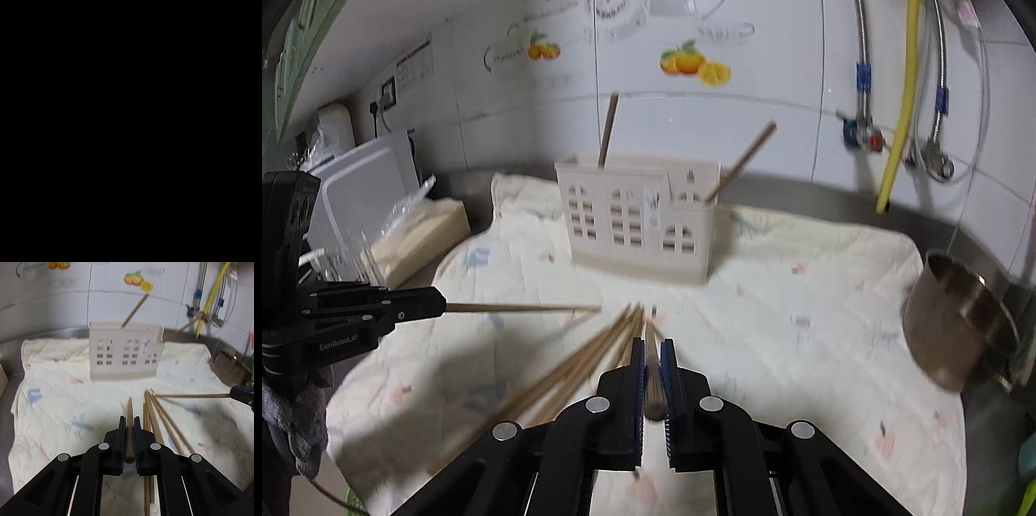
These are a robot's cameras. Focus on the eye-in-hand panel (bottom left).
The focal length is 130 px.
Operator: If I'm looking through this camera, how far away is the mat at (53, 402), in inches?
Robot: 10.4 inches, roughly.
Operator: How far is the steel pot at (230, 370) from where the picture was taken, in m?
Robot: I'd say 0.373 metres.
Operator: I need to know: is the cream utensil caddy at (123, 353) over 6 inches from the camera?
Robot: Yes.
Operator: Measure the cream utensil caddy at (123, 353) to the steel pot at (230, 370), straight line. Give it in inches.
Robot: I get 15.4 inches.
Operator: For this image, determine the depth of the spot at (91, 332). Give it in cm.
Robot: Around 25.4 centimetres.
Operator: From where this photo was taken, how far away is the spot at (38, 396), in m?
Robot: That's 0.262 metres.
